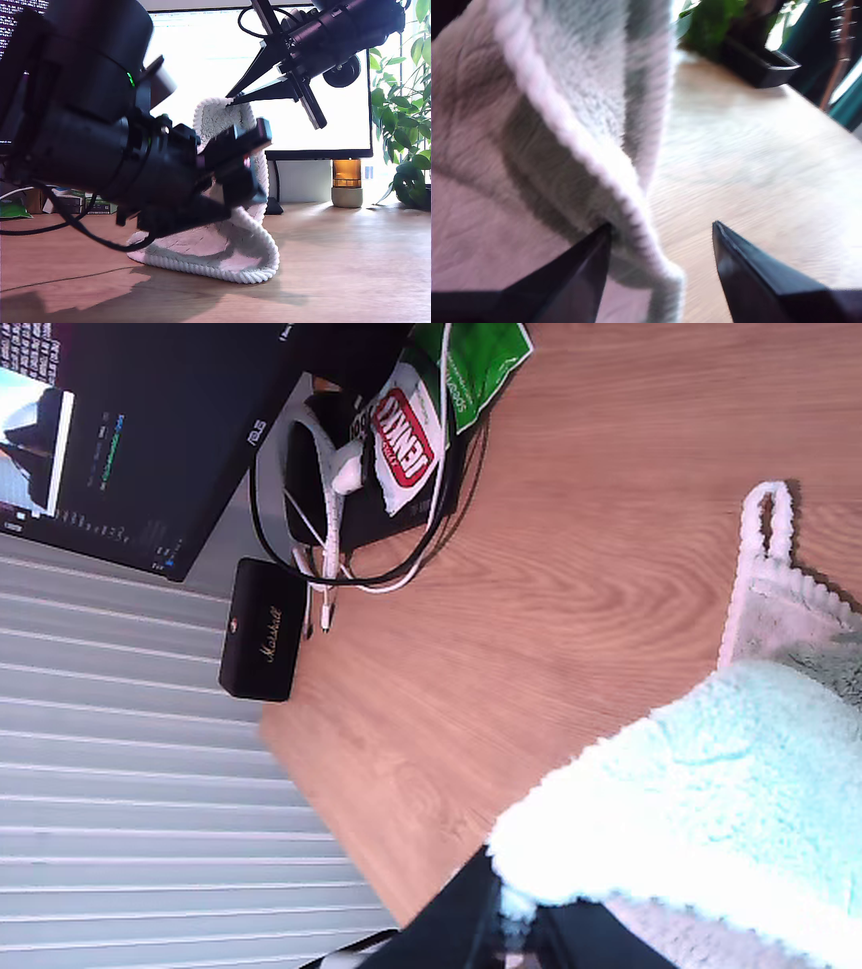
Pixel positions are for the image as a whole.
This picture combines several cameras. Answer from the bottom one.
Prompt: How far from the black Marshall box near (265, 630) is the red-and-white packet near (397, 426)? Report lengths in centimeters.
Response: 32.1 cm

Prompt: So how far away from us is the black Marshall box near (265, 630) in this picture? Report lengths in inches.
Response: 32.5 in

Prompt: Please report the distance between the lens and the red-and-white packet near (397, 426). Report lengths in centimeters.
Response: 60.6 cm

